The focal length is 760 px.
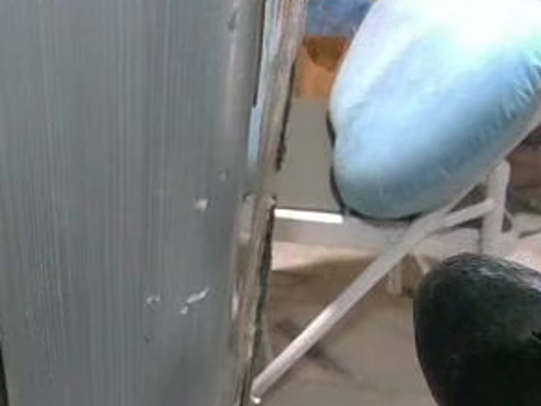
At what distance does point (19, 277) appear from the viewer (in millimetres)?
85

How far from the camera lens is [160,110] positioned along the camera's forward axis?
7.6cm

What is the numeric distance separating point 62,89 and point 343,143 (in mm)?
896

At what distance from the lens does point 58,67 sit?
0.240 feet

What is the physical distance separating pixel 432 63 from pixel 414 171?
0.137 metres

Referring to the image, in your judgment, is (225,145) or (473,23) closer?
(225,145)

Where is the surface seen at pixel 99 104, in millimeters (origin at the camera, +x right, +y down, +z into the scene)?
(-17, -10, 75)

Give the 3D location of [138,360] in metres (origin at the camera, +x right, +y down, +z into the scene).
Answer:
(-0.016, 0.020, 0.091)

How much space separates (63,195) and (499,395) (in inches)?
2.05

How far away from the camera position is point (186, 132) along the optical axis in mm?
78

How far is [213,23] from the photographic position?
7.4 centimetres

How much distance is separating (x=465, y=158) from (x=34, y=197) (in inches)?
31.16

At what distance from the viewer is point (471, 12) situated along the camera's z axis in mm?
911

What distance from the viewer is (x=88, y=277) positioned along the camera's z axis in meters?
0.085

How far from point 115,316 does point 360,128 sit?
2.871 feet

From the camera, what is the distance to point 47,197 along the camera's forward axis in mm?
80

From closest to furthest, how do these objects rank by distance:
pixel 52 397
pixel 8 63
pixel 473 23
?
pixel 8 63, pixel 52 397, pixel 473 23

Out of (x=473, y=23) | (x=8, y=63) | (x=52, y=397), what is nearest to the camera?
(x=8, y=63)

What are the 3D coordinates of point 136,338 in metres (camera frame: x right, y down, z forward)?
(-0.016, 0.016, 0.090)

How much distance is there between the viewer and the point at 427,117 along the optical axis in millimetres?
852

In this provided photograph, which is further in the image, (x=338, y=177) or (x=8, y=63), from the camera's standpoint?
(x=338, y=177)

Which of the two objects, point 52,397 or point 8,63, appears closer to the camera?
point 8,63
